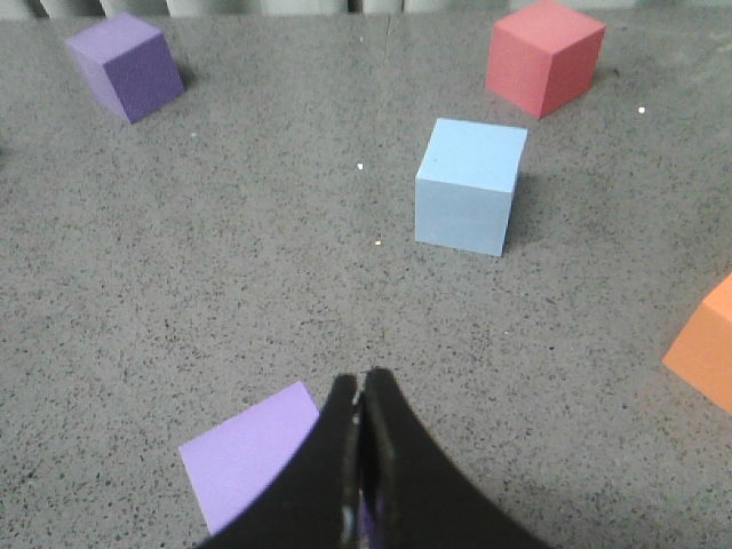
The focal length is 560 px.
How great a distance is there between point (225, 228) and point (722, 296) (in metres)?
0.309

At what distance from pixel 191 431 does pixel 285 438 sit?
0.094 metres

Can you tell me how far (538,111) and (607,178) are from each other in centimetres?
8.4

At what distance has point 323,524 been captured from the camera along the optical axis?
0.218ft

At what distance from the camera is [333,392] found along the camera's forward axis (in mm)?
104

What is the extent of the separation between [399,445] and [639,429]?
0.266 m

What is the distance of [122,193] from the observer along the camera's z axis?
443 millimetres

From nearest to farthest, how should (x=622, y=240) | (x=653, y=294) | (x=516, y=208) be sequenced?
1. (x=653, y=294)
2. (x=622, y=240)
3. (x=516, y=208)

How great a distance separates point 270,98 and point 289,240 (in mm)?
171

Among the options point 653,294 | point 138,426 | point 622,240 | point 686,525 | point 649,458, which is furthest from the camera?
point 622,240

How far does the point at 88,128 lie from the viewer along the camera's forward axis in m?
0.498

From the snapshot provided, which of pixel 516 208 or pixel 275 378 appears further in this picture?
pixel 516 208

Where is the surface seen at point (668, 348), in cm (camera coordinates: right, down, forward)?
(17.7, 5.0, 32.8)

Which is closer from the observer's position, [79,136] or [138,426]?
[138,426]

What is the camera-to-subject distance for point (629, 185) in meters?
0.409

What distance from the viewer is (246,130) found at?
0.480 metres

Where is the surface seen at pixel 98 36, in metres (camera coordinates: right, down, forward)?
(-0.222, -0.190, 0.479)

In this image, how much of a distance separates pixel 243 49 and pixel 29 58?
0.733 feet

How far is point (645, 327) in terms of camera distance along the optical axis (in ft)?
1.108

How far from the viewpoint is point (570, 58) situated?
432mm

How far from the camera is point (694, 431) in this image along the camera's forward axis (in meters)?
0.298

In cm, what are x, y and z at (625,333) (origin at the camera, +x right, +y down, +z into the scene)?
(15.6, 4.3, 33.7)

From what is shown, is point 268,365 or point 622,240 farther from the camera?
point 622,240
